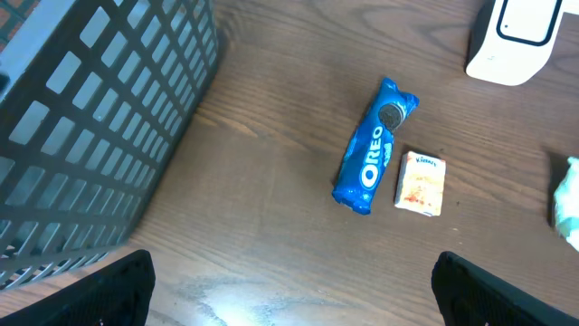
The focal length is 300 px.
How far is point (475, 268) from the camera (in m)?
0.079
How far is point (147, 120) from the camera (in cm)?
30.1
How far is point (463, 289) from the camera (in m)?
0.079
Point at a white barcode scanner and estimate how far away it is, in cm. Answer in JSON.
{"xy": [516, 28], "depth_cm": 39.2}
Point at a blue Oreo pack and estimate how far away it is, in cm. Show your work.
Pixel: (366, 158)
Edges: (353, 136), (391, 153)
Span in the image = √((391 − 353)² + (153 − 136)²) = 42 px
True span ≈ 5.7 cm
Distance from the camera = focal length × true span / span in the image = 300 × 5.7 / 42 = 40.7 cm
